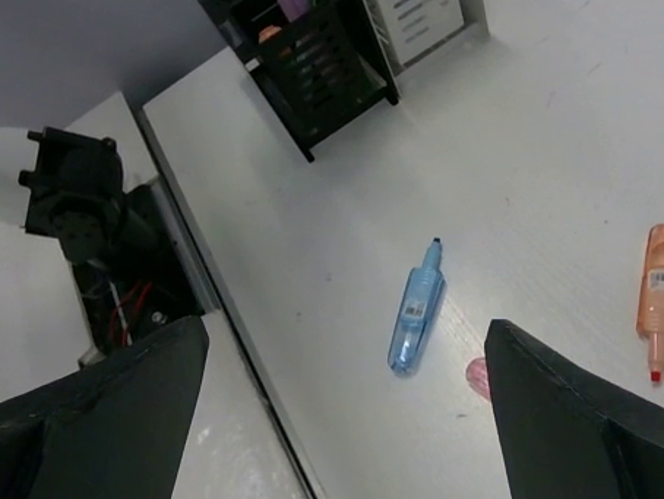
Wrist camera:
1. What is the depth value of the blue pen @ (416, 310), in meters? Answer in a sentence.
The distance between the lens and the blue pen @ (416, 310) is 0.426 meters.
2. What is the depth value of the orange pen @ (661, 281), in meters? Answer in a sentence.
The distance between the lens and the orange pen @ (661, 281) is 0.365 meters.
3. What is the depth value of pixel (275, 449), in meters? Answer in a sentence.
The distance between the lens and pixel (275, 449) is 0.423 meters.
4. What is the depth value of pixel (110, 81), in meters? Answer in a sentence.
The distance between the lens and pixel (110, 81) is 0.753 meters.
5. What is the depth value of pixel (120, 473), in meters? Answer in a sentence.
The distance between the lens and pixel (120, 473) is 0.103 meters.
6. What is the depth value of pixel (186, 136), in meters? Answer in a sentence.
The distance between the lens and pixel (186, 136) is 0.671 meters.
